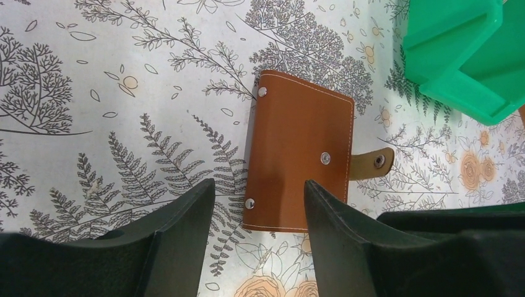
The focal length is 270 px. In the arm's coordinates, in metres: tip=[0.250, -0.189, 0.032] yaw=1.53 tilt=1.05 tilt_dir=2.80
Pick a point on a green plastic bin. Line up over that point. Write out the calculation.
Green plastic bin: pixel (464, 41)
Going straight down, the gripper lands at: (244, 184)
Gap right in the picture ≈ 0.166 m
Gap up in the picture ≈ 0.113 m
Picture right, in the arm's axes = (cos(yaw), sin(yaw)) = (cos(1.53), sin(1.53)) = (0.041, 0.999)
Picture up, in the arm's axes = (-sin(yaw), cos(yaw)) = (-0.999, 0.041)
Move = gap right * picture right + gap up * picture up = 0.166 * (0.041, 0.999) + 0.113 * (-0.999, 0.041) = (-0.106, 0.170) m
Target = tip + move = (0.250, -0.189) + (-0.106, 0.170) = (0.144, -0.019) m
Length of the move = sqrt((-0.106)^2 + 0.170^2) = 0.200 m
Lined up already (within 0.02 m)? 0.200 >= 0.02, so no
